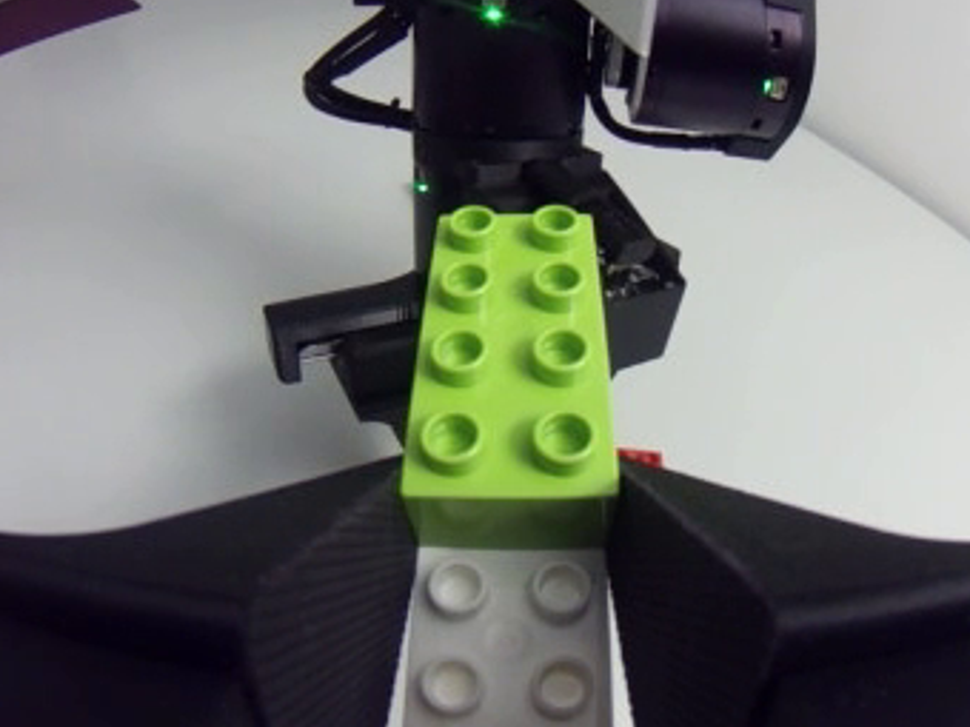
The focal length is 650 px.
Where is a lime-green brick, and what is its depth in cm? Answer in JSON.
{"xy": [509, 477], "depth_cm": 9.5}
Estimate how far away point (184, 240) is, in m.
0.373
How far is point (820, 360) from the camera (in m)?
0.407
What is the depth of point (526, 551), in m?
0.102
